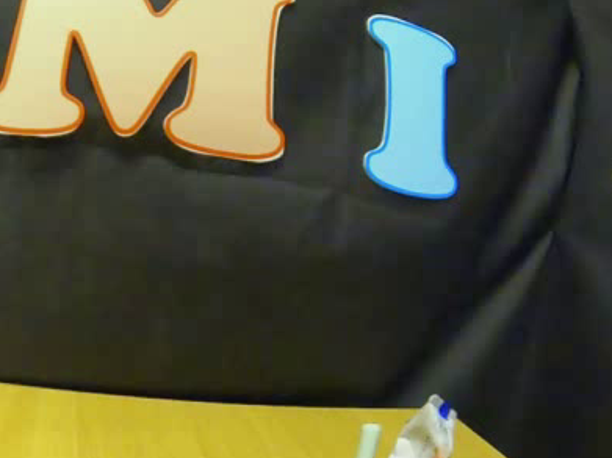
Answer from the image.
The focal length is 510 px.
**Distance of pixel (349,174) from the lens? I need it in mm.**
It's roughly 659 millimeters from the lens.

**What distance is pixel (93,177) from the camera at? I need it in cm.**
It's roughly 49.7 centimeters from the lens.

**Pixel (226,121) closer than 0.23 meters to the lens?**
no

